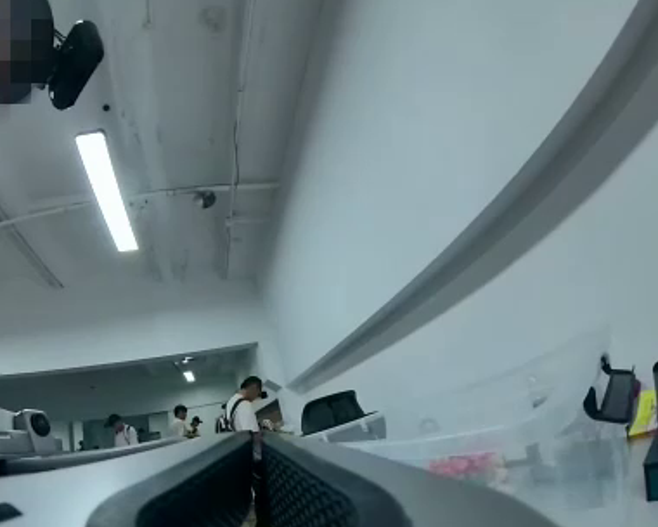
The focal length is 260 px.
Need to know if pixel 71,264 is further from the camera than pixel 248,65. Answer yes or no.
yes
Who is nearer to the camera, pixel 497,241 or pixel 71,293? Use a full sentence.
When pixel 497,241 and pixel 71,293 are compared by distance to the camera, the closer is pixel 497,241.
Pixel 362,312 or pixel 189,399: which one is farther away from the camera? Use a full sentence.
Between pixel 362,312 and pixel 189,399, the one lying at greater depth is pixel 189,399.
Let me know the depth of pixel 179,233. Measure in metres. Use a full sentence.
The camera's distance to pixel 179,233 comes out to 2.76 m.
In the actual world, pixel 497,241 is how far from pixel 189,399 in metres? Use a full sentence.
In the real scene, pixel 497,241 and pixel 189,399 are separated by 4.75 m, point to point.
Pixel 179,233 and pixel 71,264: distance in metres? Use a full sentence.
Between pixel 179,233 and pixel 71,264, the distance is 1.66 m.
